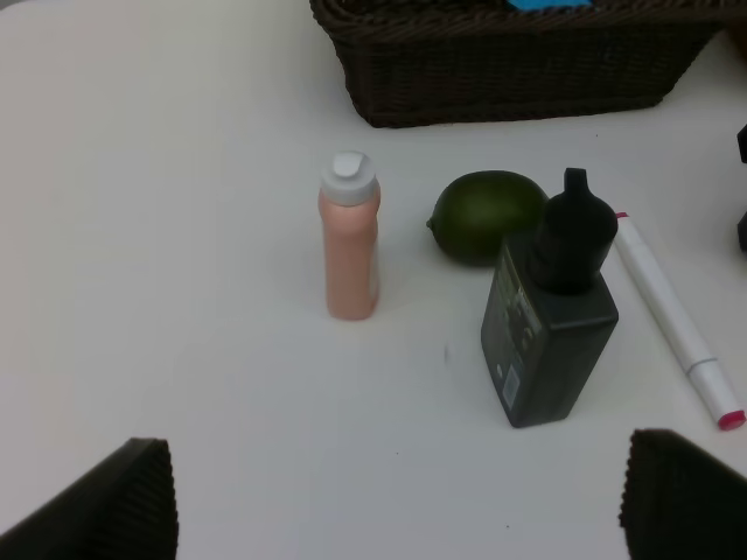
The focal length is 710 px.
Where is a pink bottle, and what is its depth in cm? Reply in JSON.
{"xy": [351, 245], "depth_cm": 37.7}
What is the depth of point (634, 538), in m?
0.11
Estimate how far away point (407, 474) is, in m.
0.38
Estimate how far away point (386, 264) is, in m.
0.47
